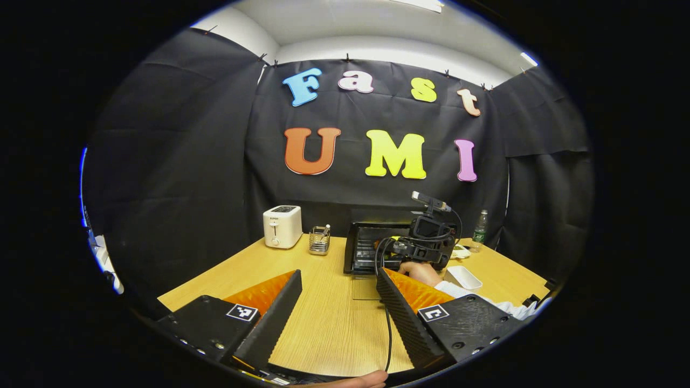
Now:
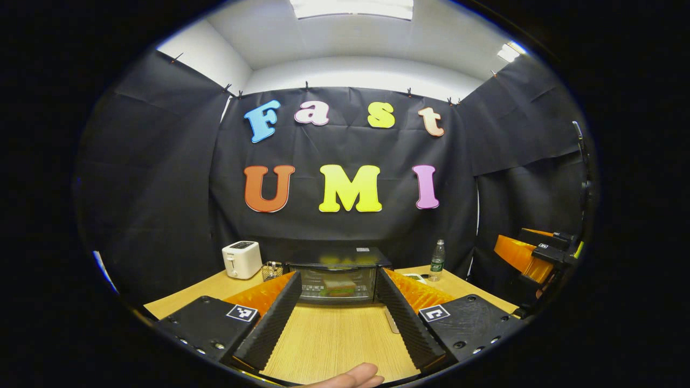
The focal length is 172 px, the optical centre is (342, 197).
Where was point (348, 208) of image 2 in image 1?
[394, 173]
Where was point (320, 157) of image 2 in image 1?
[366, 122]
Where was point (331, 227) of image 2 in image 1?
[376, 192]
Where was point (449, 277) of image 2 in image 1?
[486, 250]
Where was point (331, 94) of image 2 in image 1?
[373, 67]
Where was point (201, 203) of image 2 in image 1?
[235, 167]
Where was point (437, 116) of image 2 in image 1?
[474, 98]
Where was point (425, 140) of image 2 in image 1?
[464, 117]
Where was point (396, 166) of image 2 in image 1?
[438, 138]
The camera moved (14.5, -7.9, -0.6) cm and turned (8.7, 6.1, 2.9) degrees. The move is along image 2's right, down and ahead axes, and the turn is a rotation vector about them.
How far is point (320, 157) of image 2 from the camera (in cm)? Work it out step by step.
Match in image 1: (366, 122)
Lens distortion: too large to triangulate
Depth by eye ≈ 95.9 cm
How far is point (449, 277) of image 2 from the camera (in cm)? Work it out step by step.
Match in image 1: (486, 250)
Lens distortion: too large to triangulate
Depth by eye ≈ 59.6 cm
